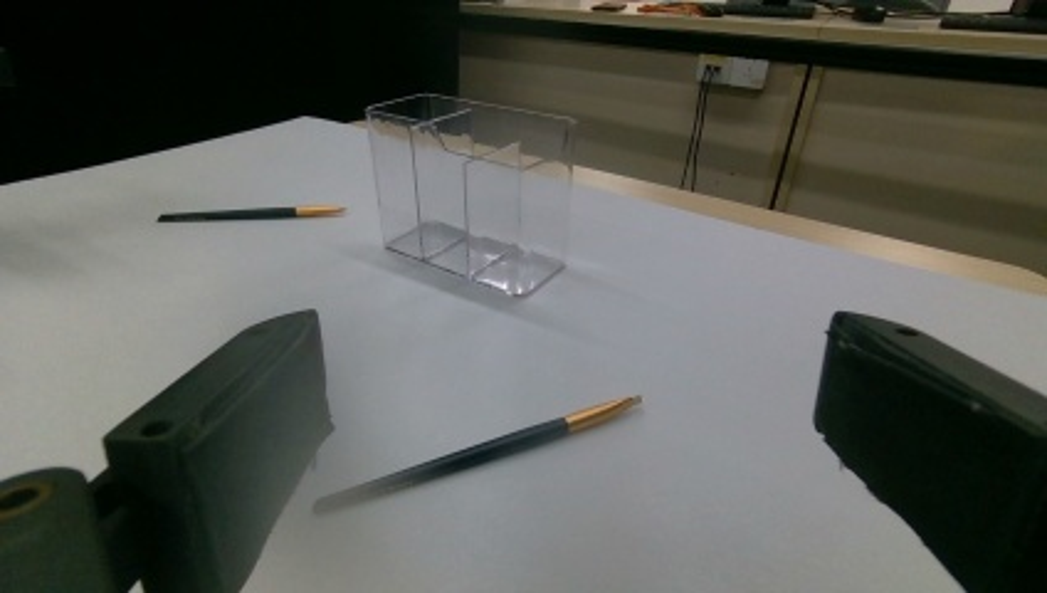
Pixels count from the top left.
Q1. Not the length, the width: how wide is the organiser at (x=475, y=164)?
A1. 13.1 cm

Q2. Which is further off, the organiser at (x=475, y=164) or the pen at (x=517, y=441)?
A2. The organiser

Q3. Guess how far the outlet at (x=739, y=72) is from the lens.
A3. 134.2 cm

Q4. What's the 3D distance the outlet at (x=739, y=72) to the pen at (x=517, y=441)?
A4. 138.5 cm

